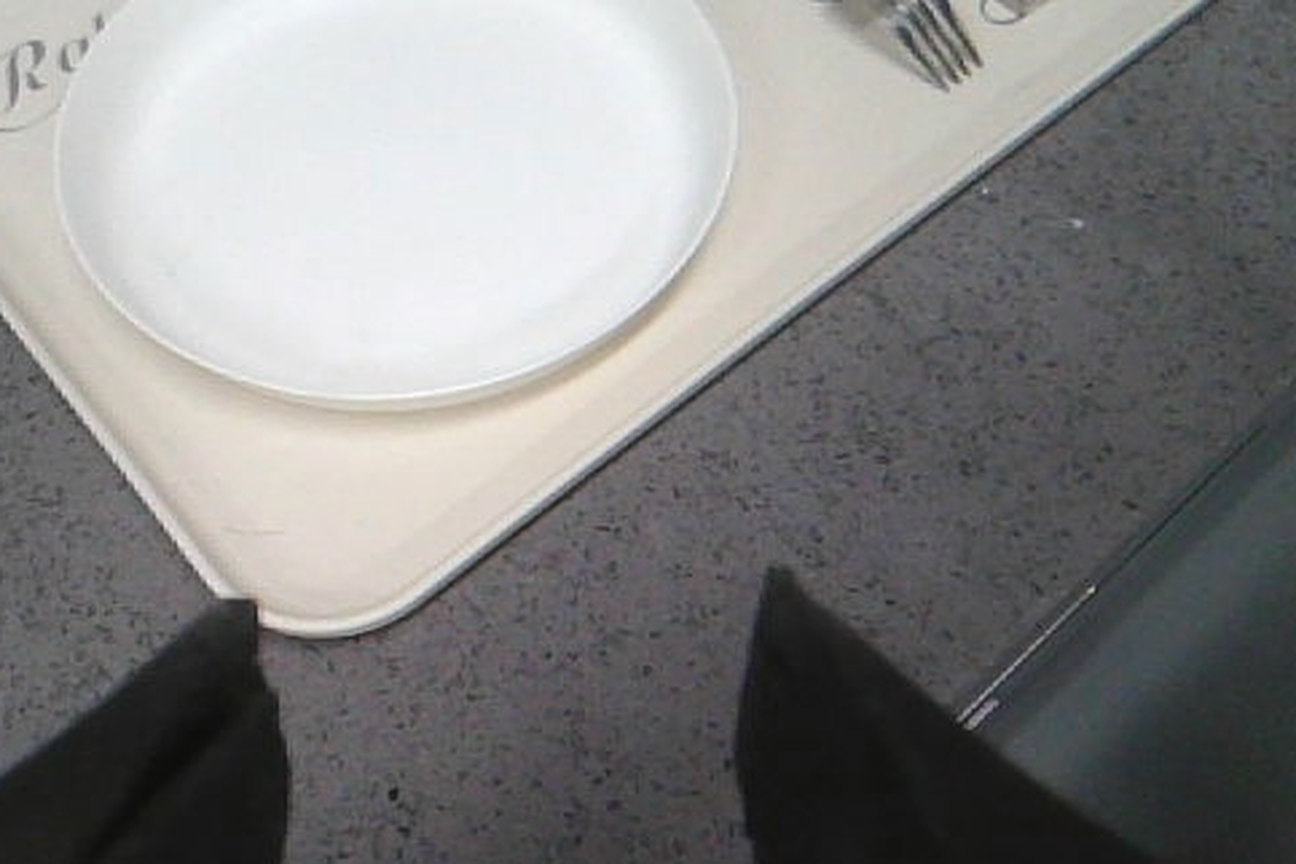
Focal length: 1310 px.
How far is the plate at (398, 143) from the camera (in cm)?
35.5
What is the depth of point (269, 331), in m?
0.341
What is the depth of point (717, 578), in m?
0.302
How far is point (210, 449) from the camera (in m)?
0.325
